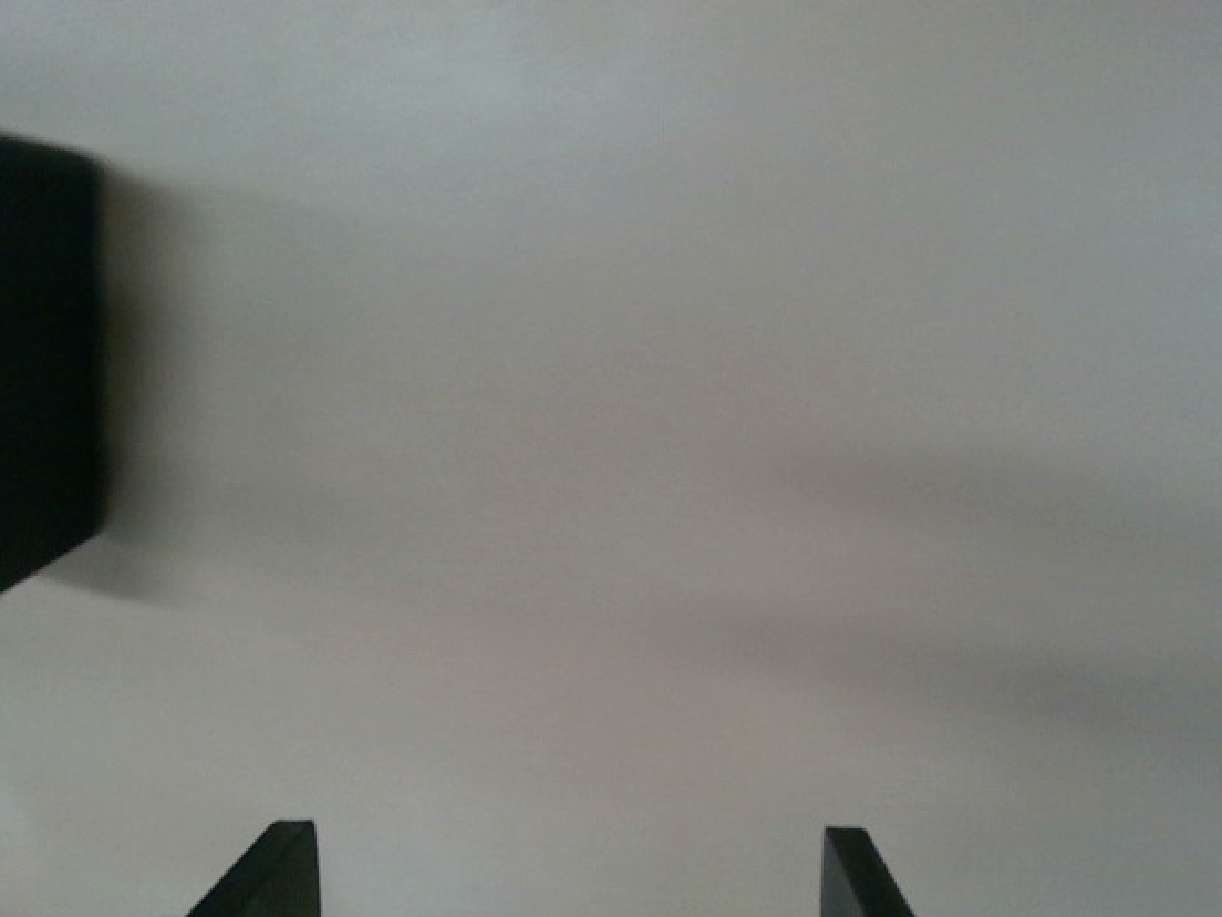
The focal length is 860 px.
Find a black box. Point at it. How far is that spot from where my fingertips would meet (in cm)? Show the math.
Where the fingertips would meet: at (580, 847), depth: about 16.4 cm
Black box: at (14, 441), depth: about 42.9 cm
Forward = object depth - fingertip depth = 42.9 - 16.4 = 26.5 cm
Right of the fingertips: about -30.4 cm
Down from the fingertips: about -10.7 cm
Total distance = sqrt(forward^2 + right^2 + down^2) = sqrt(26.5^2 + (-30.4)^2 + (-10.7)^2) = 41.7 cm
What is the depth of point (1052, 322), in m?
0.41
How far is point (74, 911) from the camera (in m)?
0.63
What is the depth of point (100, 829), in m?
0.60
